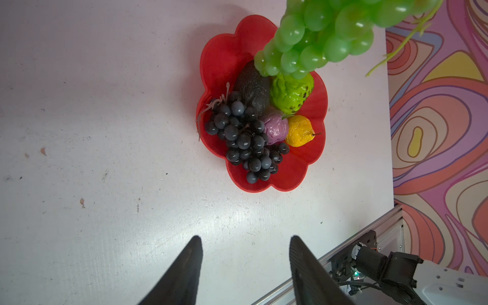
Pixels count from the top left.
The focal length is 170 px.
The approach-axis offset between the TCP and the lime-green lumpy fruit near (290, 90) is 8.4 inches.
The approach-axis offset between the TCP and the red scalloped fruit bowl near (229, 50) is 8.6 inches.
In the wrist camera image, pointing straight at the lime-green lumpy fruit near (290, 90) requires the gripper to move up.
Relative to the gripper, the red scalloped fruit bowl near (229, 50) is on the left.
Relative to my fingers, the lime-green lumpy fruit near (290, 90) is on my right.
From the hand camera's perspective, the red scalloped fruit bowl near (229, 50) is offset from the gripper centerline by 3.8 inches up.
